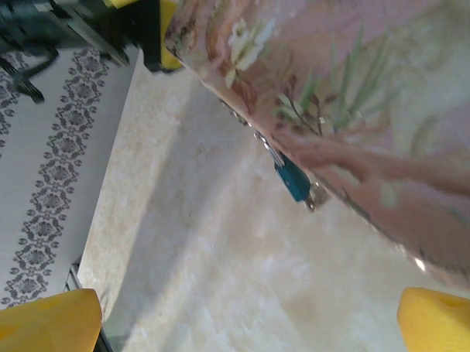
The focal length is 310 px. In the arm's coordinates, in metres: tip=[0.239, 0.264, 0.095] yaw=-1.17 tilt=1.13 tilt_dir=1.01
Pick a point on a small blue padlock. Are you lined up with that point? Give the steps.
Small blue padlock: pixel (292, 179)
Spot straight below the gripper: (387, 306)
Offset right in the picture ~ -0.027 m
Offset up in the picture ~ 0.067 m
Picture right, in the arm's axes = (cos(yaw), sin(yaw)) = (cos(-1.17), sin(-1.17)) = (0.390, -0.921)
Picture up, in the arm's axes = (-sin(yaw), cos(yaw)) = (0.921, 0.390)
Move = offset right * picture right + offset up * picture up = -0.027 * (0.390, -0.921) + 0.067 * (0.921, 0.390) = (0.051, 0.051) m
Target = tip + move = (0.239, 0.264) + (0.051, 0.051) = (0.290, 0.315) m
Distance to move = sqrt(0.051**2 + 0.051**2) = 0.072 m
Lined up (within 0.02 m)? 0.072 >= 0.02, so no
